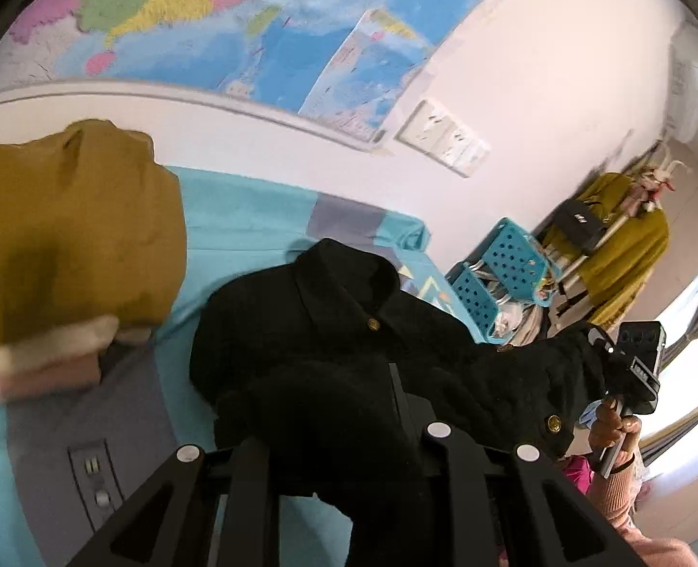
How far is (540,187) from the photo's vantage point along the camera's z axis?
31.09 inches

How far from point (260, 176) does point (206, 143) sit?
0.10 meters

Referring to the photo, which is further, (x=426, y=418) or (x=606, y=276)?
(x=606, y=276)

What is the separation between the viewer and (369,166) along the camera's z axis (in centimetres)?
48.3

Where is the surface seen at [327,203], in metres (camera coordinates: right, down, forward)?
(-0.037, -0.135, 0.489)

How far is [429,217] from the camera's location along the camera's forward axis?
68.4 centimetres

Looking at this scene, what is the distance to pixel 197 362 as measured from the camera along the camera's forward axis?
219 millimetres

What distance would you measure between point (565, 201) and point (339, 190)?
1.04 metres

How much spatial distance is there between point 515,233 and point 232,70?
34.57 inches

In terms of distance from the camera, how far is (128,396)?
0.571ft

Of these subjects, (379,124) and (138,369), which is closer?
(138,369)

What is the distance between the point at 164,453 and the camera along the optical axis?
0.17 meters

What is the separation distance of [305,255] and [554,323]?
120.4 cm

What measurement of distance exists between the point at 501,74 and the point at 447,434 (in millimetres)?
583

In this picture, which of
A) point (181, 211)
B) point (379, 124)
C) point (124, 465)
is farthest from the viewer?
point (379, 124)

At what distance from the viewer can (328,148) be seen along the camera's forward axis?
1.369ft

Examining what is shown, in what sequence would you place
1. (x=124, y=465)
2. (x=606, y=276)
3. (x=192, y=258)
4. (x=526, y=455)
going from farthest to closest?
(x=606, y=276), (x=192, y=258), (x=124, y=465), (x=526, y=455)

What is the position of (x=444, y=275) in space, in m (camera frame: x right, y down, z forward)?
(0.343, -0.033, 1.023)

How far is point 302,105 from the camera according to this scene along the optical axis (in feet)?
1.11

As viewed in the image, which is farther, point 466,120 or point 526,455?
point 466,120

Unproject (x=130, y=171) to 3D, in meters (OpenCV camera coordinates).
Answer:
(-0.181, -0.096, 0.184)

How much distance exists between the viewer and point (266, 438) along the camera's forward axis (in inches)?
2.99

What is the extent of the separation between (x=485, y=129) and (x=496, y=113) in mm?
43
